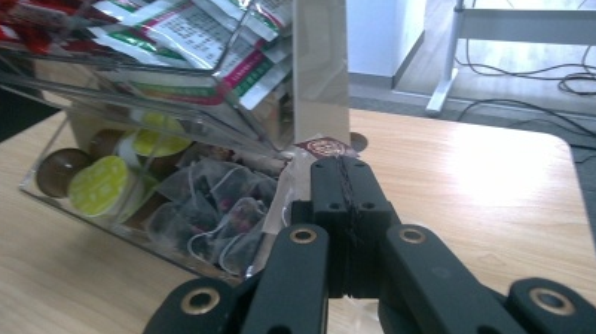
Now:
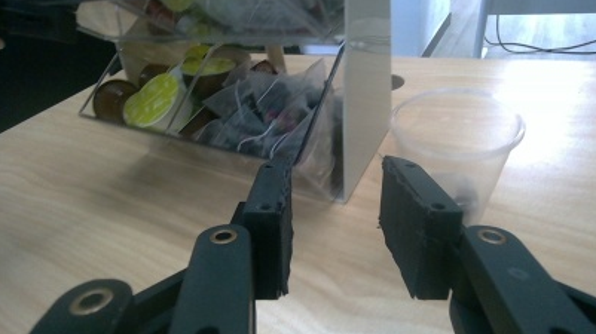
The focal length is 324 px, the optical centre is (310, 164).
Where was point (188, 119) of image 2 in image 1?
[139, 203]
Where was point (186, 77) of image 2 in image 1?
[139, 157]
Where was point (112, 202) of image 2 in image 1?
[55, 282]
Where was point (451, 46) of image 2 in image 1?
[423, 64]
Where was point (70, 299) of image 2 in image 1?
on the gripper
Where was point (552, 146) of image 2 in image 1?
[500, 235]
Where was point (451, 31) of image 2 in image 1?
[424, 49]
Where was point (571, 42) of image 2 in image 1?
[534, 67]
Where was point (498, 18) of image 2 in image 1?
[468, 41]
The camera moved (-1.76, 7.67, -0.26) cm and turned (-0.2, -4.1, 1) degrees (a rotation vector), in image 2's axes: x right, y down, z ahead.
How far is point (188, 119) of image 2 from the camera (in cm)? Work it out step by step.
Match in image 1: (139, 203)
Lens distortion: small
Corrected for the turn = (139, 203) rotated by (0.2, 4.1, -1) degrees = (168, 203)
Shift in y = 203 - 119 = 84 px
Pixels from centre = 203 - 164 = 39 px
Depth = (focal length * move down - pixels from centre * move ahead) / shift = (324 * 7.67 - 39 * (-0.26)) / 84 = (2485.08 - (-10.14)) / 84 = 2495.22 / 84 = 29.7 cm
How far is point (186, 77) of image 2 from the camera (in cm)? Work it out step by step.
Match in image 1: (139, 157)
Lens distortion: small
Corrected for the turn = (139, 157) rotated by (0.2, 4.1, -1) degrees = (167, 159)
Shift in y = 159 - 77 = 82 px
Pixels from centre = 159 - 164 = -5 px
Depth = (focal length * move down - pixels from centre * move ahead) / shift = (324 * 7.67 - (-5) * (-0.26)) / 82 = (2485.08 - 1.3) / 82 = 2483.78 / 82 = 30.3 cm
